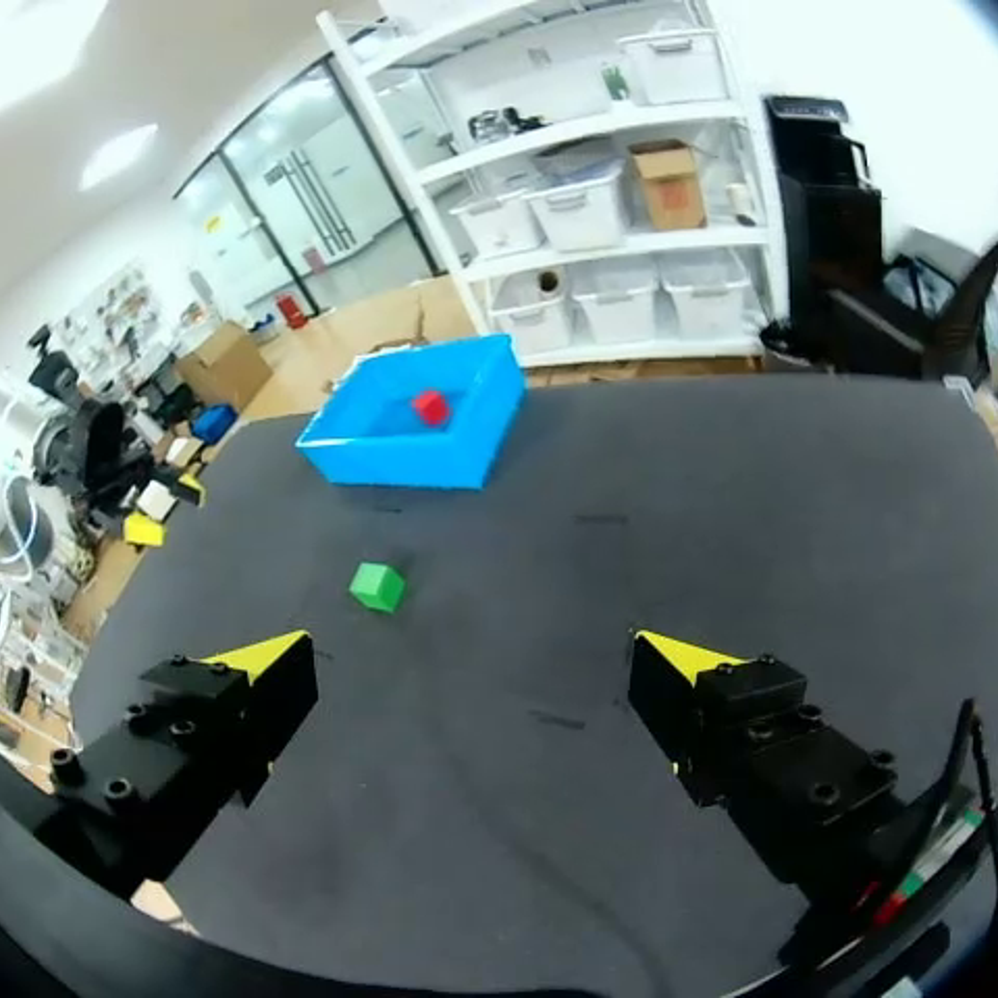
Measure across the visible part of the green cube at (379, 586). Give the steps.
Physical span ≈ 4.6 cm
Edges: (354, 574), (403, 598)
Span in the image = √((403 − 354)² + (598 − 574)²) = 55 px
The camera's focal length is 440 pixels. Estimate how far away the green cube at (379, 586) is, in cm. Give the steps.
Distance from the camera = focal length × physical span ÷ span in the image = 440 × 4.6 ÷ 55 = 36.8 cm
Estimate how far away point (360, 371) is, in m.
0.55
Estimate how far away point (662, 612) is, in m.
0.27
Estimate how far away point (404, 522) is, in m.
0.42
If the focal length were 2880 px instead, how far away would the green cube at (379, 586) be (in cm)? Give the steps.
Distance from the camera = focal length × physical span ÷ span in the image = 2880 × 4.6 ÷ 55 = 240.9 cm
